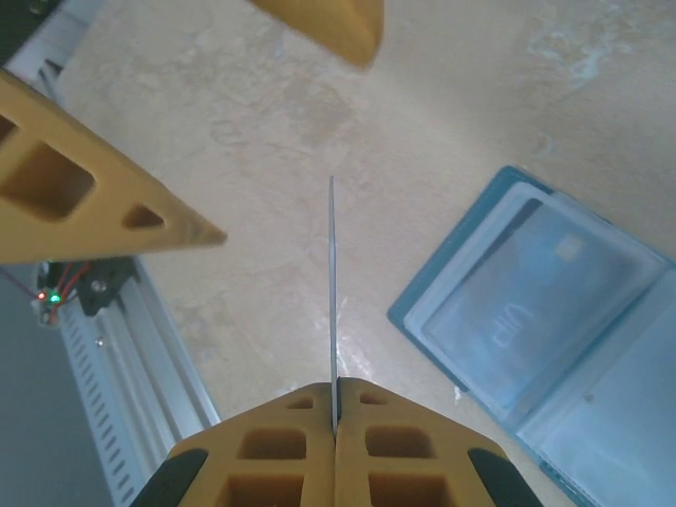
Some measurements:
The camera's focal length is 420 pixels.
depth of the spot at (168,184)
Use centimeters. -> approximately 37.2 centimetres
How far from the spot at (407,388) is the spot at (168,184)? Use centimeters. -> approximately 27.5 centimetres
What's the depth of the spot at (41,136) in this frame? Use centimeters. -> approximately 6.4 centimetres
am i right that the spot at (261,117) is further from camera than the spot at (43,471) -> no
